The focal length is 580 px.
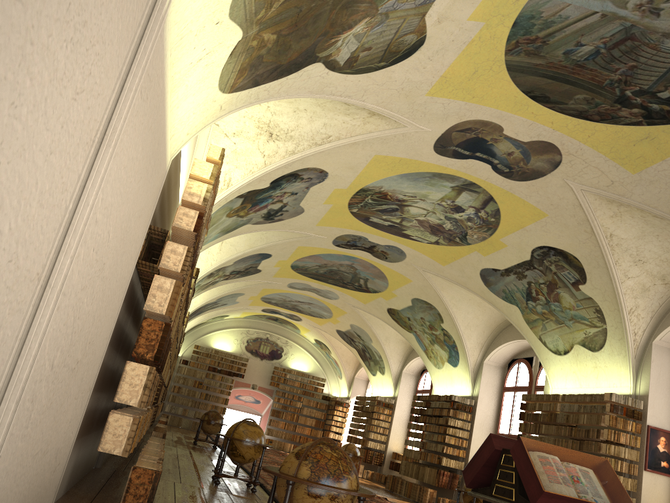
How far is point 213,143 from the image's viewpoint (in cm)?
1121

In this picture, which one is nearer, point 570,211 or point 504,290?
point 570,211

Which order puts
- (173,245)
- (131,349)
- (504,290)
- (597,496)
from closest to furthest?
(597,496) → (173,245) → (131,349) → (504,290)

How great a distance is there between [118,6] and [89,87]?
51 centimetres

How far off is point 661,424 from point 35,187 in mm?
14305

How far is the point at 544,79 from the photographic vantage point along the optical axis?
30.1 feet

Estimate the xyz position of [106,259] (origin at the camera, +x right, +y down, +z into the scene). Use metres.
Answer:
(-1.92, -0.03, 4.86)

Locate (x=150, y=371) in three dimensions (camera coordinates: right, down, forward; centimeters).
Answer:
(-223, 131, 699)

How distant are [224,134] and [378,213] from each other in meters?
5.92

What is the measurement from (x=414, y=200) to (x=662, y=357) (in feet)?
22.7

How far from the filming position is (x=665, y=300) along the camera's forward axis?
1342cm

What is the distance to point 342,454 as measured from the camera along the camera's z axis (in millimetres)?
6298

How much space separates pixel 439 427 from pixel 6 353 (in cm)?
1929

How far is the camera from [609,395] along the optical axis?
13.2 meters

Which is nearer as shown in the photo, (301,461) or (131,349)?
(301,461)

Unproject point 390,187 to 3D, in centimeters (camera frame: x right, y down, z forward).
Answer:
(135, -183, 1404)

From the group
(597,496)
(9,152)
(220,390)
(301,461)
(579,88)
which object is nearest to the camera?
(9,152)

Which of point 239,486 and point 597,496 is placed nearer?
point 597,496

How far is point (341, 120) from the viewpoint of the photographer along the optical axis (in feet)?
35.5

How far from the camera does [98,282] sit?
4.83m

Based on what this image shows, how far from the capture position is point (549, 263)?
14519 mm

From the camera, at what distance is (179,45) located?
16.5 feet

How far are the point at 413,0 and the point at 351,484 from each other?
18.8 feet
